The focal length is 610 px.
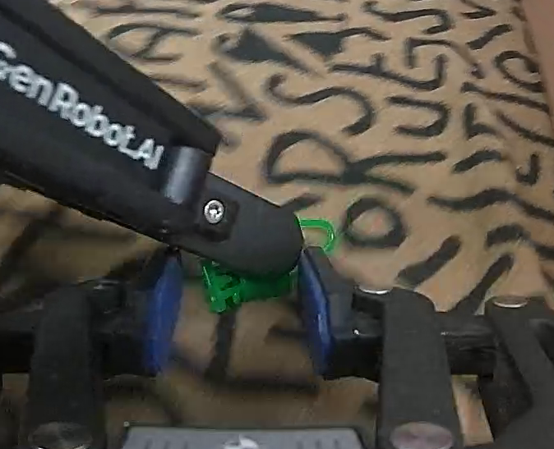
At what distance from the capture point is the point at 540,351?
79 millimetres

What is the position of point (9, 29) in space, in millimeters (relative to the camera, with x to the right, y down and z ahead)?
(-32, -23, 65)

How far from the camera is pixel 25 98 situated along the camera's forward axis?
0.070 metres

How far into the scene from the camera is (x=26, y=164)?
0.242ft

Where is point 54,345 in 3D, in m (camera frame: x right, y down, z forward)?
(-0.030, 0.017, 0.078)

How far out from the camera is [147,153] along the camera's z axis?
0.294 feet

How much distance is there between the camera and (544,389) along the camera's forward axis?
70 mm

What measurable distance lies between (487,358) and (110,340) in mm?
58

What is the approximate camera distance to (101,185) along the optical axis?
8.2cm

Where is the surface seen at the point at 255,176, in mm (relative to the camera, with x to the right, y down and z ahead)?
(-7, -15, 192)

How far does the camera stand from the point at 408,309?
0.307 feet

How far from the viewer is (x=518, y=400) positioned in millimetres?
74

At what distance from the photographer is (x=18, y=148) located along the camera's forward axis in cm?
7.1
